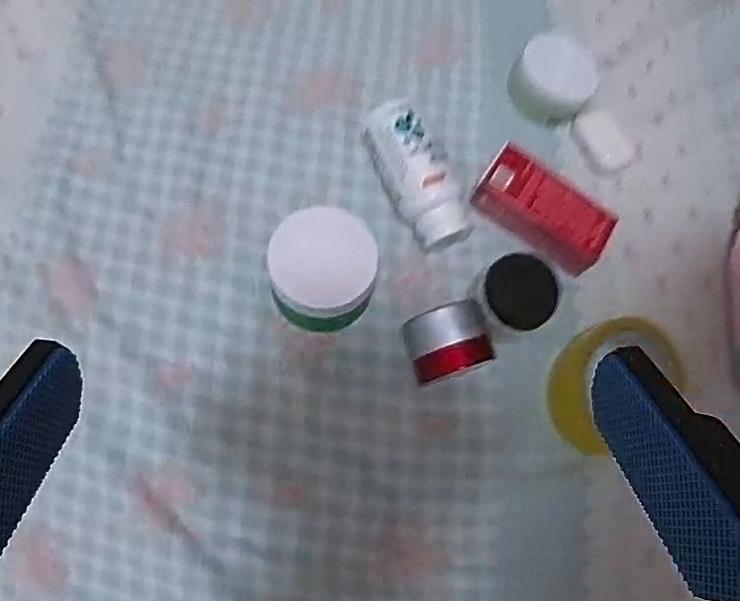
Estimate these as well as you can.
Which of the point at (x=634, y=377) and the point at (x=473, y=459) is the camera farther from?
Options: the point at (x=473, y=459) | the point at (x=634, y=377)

the point at (x=473, y=459)

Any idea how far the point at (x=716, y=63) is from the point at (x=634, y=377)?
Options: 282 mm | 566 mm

566 mm

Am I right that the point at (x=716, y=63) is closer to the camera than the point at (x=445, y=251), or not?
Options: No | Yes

No

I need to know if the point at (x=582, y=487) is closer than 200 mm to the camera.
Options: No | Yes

No

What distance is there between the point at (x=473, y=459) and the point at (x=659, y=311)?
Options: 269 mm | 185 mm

185 mm

